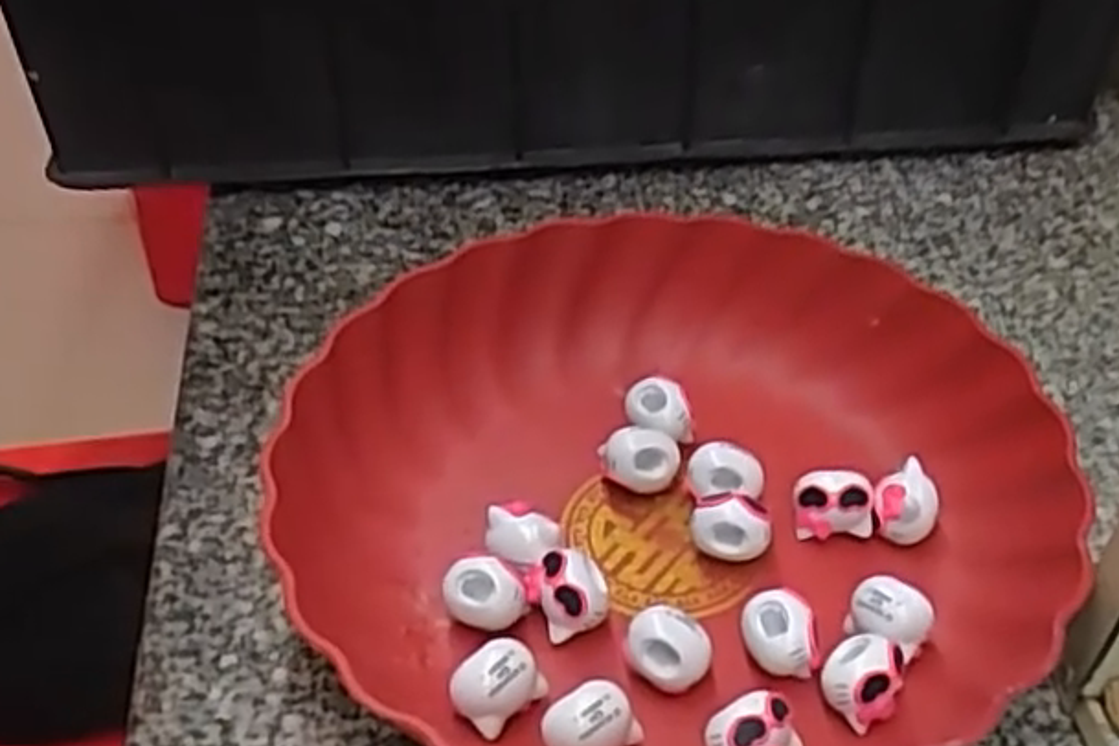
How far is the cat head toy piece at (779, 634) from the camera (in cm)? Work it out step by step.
Edges: (779, 588), (779, 677)
Real span ~ 2.7 cm
Apparent span = 677 - 588 = 89 px
Focal length ~ 1160 px
Depth = focal length * real span / apparent span = 1160 * 2.7 / 89 = 35.2 cm
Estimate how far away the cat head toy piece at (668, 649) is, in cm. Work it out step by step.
Edges: (668, 605), (668, 694)
Real span ~ 2.6 cm
Apparent span = 694 - 605 = 89 px
Depth = focal length * real span / apparent span = 1160 * 2.6 / 89 = 33.9 cm
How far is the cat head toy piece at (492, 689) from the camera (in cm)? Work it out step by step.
Edges: (460, 716), (532, 652)
Real span ~ 2.7 cm
Apparent span = sqrt((532 - 460)**2 + (716 - 652)**2) = 96 px
Depth = focal length * real span / apparent span = 1160 * 2.7 / 96 = 32.6 cm
